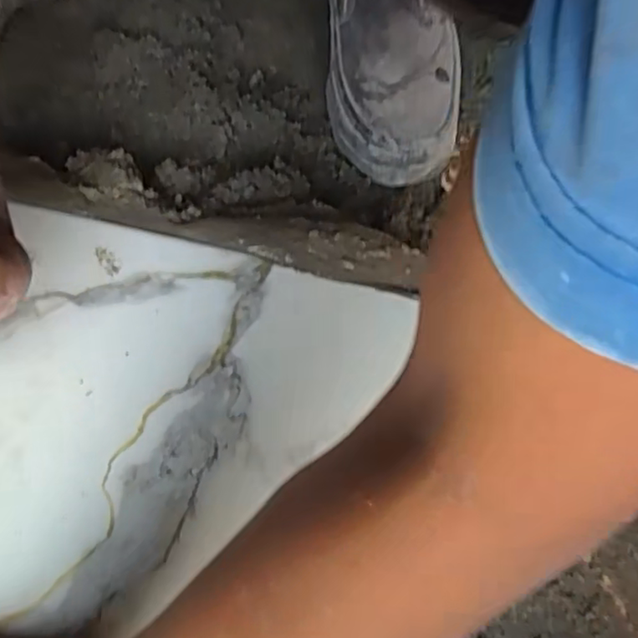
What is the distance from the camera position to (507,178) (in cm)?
13.1

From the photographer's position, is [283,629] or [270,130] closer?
[283,629]

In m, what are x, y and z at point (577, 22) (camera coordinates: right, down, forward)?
(0.041, -0.047, 0.120)

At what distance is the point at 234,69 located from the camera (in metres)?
0.55

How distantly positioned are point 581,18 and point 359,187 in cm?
39.1

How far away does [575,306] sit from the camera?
12.5 centimetres

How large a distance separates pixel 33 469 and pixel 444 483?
11.03 inches

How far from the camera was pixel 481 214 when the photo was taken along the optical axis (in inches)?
5.42

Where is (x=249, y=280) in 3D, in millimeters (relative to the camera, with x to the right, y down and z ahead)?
(-49, -23, 405)

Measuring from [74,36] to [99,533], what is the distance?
1.423ft

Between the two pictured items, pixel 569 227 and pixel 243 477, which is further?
pixel 243 477

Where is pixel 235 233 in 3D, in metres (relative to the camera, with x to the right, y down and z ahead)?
(-0.060, -0.055, 0.418)

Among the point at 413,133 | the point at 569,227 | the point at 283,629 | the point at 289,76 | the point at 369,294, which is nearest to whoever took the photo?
the point at 569,227

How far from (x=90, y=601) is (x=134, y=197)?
27.4cm

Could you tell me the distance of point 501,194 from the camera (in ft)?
0.43

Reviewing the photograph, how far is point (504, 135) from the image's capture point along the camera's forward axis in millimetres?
133

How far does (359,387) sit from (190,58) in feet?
1.09

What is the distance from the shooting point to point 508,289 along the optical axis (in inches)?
5.22

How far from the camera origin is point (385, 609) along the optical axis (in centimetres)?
15.4

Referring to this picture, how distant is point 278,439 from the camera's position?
1.188 feet

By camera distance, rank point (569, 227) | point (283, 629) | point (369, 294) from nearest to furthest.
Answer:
point (569, 227)
point (283, 629)
point (369, 294)

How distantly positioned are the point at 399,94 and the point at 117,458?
0.35 m

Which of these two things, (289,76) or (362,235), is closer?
(362,235)
